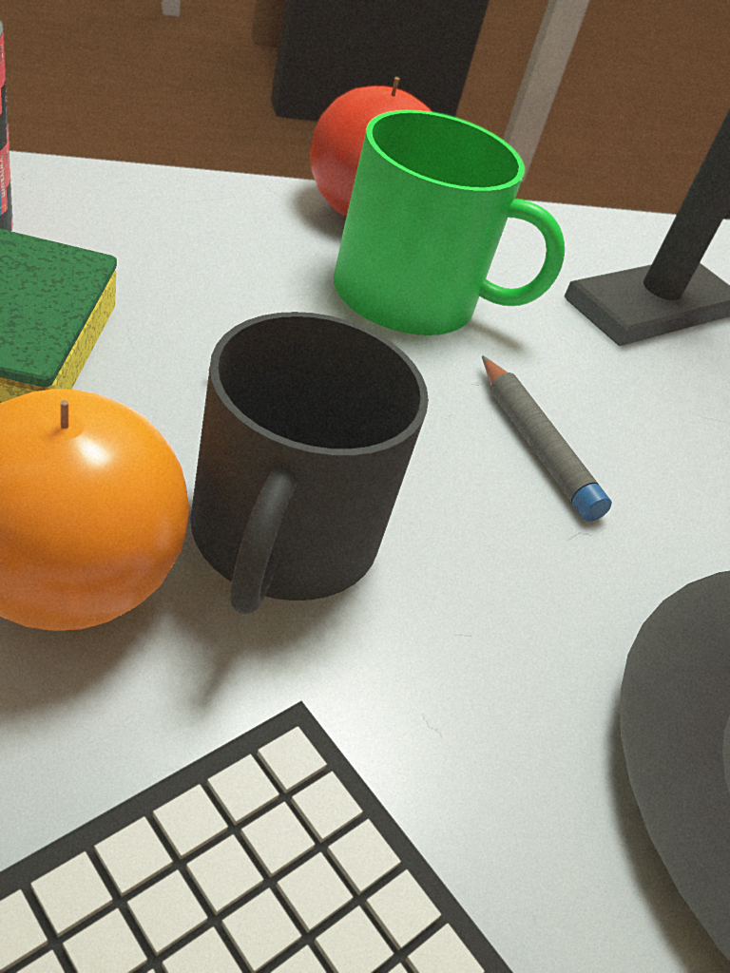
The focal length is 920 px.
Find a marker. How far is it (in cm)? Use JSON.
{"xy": [547, 444], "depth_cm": 44.9}
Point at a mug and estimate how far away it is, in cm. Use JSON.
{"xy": [325, 488], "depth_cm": 32.1}
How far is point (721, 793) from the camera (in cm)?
33.8
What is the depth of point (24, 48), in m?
2.277
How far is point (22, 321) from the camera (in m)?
0.401
